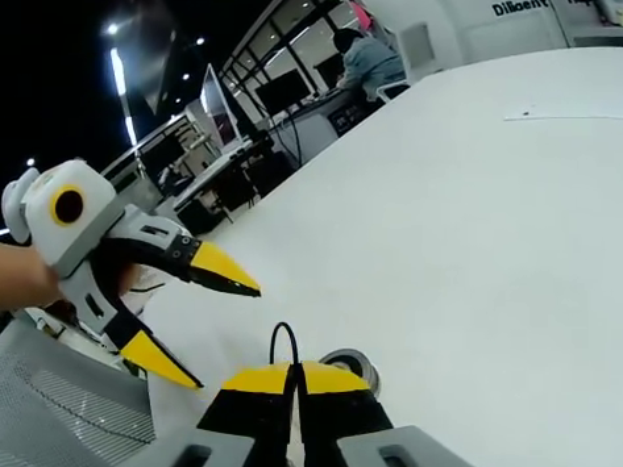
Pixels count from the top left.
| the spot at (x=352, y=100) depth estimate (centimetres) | 200.5 |
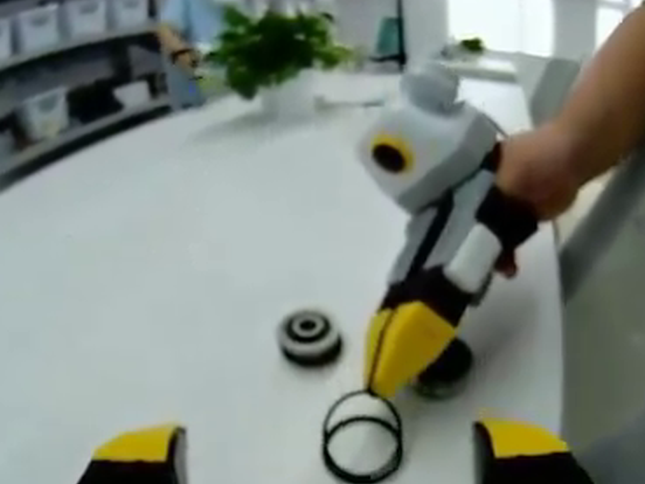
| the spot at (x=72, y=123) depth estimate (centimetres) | 189.6 |
